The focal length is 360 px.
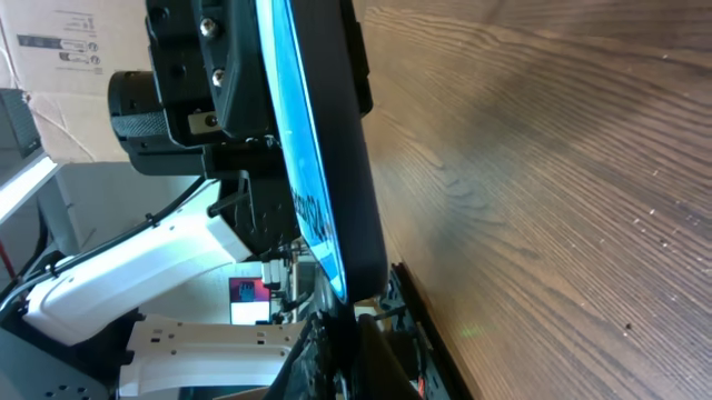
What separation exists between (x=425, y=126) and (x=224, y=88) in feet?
1.296

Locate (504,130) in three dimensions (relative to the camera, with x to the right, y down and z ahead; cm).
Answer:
(14.3, -6.4, 33.8)

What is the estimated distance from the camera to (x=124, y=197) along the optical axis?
4.361m

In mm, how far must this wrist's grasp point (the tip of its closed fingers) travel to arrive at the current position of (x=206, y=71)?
124

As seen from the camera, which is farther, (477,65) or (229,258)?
(477,65)

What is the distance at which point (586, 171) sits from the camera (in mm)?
252

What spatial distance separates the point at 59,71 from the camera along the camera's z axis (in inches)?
29.41

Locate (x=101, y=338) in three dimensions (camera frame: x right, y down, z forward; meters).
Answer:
(-0.230, 0.128, 0.328)

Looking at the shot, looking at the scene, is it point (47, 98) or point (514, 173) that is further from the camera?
point (47, 98)

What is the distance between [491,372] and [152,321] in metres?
0.353

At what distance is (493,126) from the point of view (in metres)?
0.353

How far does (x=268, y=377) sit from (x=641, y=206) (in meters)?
0.363

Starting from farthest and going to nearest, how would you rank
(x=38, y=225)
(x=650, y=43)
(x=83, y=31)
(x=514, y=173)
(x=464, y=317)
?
(x=38, y=225)
(x=83, y=31)
(x=464, y=317)
(x=514, y=173)
(x=650, y=43)

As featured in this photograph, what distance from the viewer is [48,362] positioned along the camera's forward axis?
0.964 feet

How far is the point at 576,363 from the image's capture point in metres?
0.264

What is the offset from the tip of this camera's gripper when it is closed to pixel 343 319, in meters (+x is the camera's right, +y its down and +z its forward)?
(-0.002, -0.008, -0.015)

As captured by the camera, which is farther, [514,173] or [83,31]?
[83,31]

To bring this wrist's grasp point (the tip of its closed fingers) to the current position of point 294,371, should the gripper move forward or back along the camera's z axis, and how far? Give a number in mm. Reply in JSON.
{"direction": "back", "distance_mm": 30}

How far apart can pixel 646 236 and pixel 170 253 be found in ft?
1.077

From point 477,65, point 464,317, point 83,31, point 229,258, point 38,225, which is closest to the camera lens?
point 229,258

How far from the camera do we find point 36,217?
12.696 ft

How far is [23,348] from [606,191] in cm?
44.8

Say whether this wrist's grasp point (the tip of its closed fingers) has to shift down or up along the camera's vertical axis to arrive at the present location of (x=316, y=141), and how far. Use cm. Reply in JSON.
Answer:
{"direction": "up", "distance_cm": 4.3}

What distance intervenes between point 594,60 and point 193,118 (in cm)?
25.7

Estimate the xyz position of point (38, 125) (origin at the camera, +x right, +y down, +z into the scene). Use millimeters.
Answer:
(-696, -163, 791)

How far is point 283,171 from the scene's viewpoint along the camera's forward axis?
262 millimetres

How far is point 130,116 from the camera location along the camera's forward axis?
0.224m
